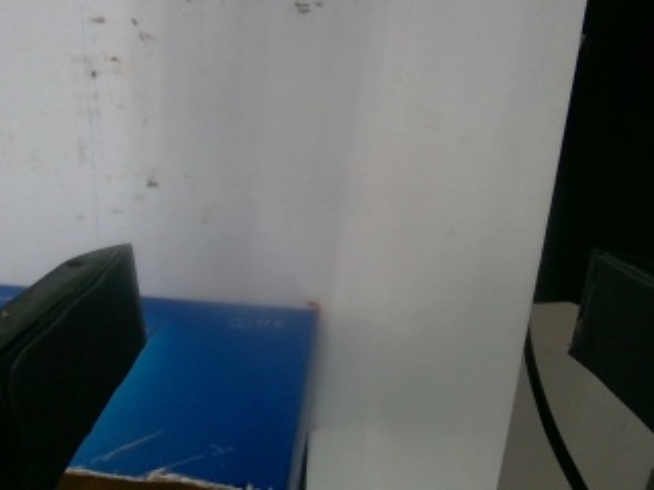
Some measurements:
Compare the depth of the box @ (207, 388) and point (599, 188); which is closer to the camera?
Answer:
box @ (207, 388)
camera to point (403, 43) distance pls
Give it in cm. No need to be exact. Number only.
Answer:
26
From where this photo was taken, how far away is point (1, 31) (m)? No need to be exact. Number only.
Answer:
0.27
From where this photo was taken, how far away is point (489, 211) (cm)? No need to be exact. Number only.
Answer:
29
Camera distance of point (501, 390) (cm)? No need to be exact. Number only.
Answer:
32
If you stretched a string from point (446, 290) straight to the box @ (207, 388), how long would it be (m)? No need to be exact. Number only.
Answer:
0.17
